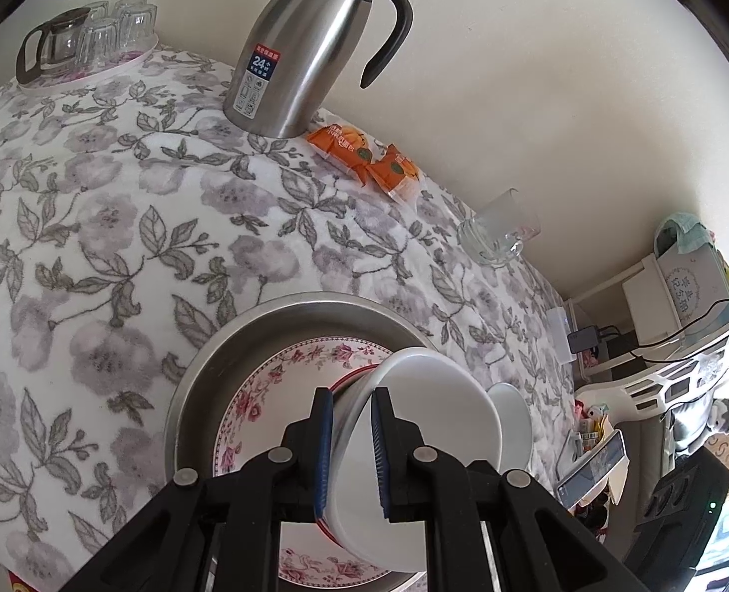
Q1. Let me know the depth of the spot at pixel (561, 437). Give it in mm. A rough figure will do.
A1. I'd say 433mm.

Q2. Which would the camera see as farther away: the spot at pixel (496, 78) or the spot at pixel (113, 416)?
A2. The spot at pixel (496, 78) sits farther back.

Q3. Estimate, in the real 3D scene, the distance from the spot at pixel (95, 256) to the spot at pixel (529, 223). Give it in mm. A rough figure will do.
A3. Estimated: 509mm.

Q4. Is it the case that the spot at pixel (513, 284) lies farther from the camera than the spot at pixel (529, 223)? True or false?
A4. true

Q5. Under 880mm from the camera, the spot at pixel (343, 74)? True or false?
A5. true

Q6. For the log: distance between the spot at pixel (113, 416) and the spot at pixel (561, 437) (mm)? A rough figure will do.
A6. roughly 635mm

